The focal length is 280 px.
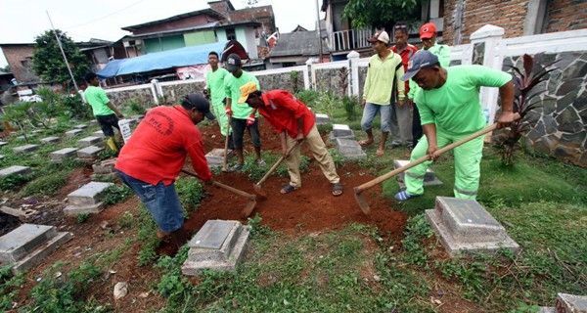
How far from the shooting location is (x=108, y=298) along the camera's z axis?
2.52m

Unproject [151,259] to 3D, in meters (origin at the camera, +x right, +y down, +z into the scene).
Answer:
(-1.47, 1.06, 2.90)

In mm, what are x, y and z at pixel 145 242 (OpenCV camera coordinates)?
(-1667, 963, 3172)

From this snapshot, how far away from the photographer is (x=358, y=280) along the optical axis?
229cm

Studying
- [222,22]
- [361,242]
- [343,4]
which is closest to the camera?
[361,242]

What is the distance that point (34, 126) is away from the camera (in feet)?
36.8

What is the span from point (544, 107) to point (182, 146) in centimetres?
499

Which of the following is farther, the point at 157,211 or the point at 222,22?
the point at 222,22

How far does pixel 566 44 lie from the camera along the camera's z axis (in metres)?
3.68

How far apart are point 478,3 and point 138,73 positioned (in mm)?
20167

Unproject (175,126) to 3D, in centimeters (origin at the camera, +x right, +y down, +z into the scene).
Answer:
(-111, -28, 265)

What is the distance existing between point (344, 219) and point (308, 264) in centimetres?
85

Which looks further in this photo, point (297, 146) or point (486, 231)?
point (297, 146)

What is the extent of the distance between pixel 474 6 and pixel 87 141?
39.8ft

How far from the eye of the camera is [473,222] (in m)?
2.26

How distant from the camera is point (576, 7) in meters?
6.42

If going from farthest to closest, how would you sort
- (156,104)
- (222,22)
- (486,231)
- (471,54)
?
(222,22)
(156,104)
(471,54)
(486,231)

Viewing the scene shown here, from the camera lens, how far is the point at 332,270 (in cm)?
241

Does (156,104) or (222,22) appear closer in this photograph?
(156,104)

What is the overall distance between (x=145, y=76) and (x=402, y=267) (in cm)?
2249

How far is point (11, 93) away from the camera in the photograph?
68.4 ft

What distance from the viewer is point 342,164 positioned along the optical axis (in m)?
4.59

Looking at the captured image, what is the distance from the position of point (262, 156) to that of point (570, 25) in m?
7.86
